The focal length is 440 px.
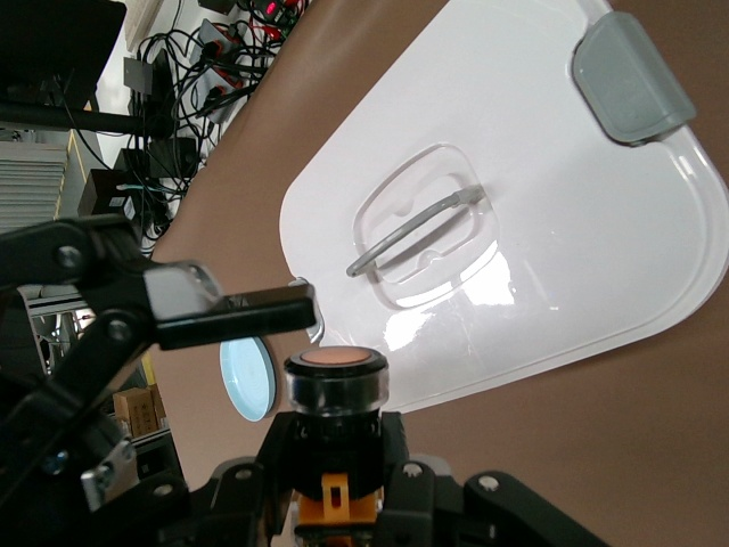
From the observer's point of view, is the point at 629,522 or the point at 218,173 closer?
the point at 629,522

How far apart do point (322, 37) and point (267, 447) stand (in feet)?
1.906

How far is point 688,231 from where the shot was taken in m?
0.206

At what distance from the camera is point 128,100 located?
1.140m

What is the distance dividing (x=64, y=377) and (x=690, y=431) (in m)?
0.419

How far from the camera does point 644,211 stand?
0.712ft

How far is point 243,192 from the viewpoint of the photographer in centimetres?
77.6

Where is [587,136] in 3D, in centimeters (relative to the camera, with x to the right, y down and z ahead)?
(11.6, -7.3, 23.0)

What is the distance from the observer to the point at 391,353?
0.354 meters

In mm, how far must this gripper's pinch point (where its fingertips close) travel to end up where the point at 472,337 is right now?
160

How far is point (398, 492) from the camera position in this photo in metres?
0.106

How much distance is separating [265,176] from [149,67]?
0.509m

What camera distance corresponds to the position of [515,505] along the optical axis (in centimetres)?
10.0

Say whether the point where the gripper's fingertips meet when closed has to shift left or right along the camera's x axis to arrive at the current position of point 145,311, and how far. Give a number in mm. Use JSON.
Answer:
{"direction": "left", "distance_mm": 67}

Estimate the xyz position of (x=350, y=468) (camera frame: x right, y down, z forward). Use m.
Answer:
(-0.005, 0.055, 0.126)

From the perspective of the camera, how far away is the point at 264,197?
73.0 centimetres

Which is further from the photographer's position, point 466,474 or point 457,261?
point 466,474

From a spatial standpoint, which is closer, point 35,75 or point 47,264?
point 47,264

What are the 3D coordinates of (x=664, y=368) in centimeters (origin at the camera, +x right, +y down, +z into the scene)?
(24.0, 7.5, 35.3)

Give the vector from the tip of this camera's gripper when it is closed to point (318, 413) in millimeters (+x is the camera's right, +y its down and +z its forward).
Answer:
(-3, -20, -36)

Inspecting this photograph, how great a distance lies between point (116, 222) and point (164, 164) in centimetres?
92.2

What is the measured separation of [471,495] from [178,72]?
3.329 feet

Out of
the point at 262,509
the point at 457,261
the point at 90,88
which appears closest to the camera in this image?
the point at 262,509

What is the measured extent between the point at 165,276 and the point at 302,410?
6.8cm

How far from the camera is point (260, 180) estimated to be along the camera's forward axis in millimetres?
732

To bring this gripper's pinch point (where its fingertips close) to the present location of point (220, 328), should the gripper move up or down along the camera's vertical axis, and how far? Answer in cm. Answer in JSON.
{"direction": "up", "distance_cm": 4.1}

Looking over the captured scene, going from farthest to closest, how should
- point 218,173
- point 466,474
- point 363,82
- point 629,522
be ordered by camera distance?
point 218,173 → point 363,82 → point 466,474 → point 629,522
